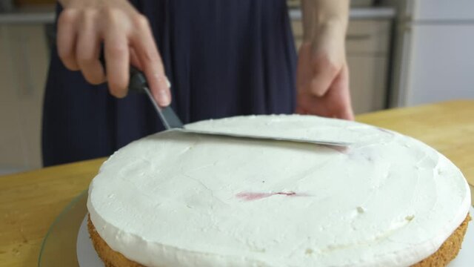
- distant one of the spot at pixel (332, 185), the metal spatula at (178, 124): the metal spatula at (178, 124)
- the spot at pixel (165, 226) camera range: 0.526 meters
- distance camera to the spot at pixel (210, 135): 0.659 meters
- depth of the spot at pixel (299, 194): 0.554 meters
